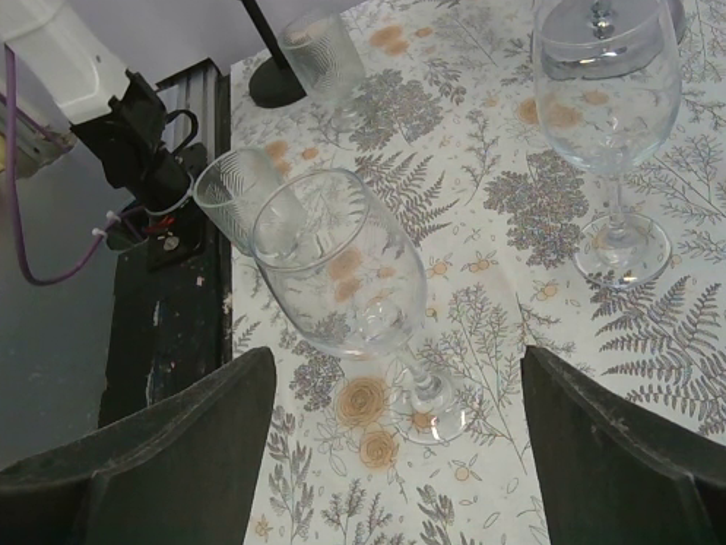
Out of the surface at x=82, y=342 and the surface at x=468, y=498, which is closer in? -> the surface at x=468, y=498
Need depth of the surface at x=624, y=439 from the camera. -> roughly 8.4 cm
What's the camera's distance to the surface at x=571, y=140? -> roughly 30.9 cm
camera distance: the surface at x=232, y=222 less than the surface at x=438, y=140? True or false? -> true
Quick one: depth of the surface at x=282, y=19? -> roughly 86.5 cm
